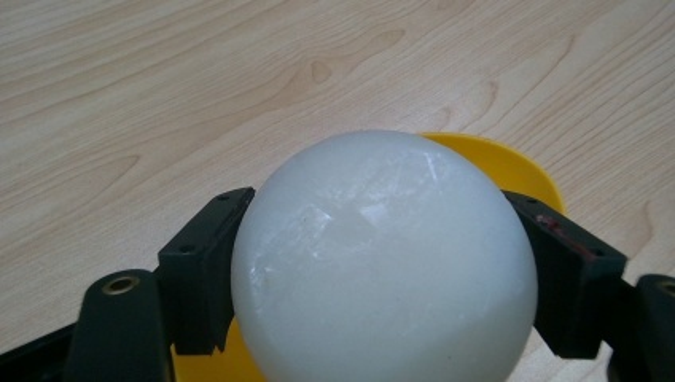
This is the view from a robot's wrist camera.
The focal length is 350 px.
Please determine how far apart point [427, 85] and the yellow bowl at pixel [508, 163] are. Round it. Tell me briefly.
roughly 9 centimetres
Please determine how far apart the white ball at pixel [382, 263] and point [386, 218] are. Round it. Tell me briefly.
roughly 1 centimetre
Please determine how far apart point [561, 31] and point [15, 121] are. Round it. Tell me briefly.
roughly 31 centimetres
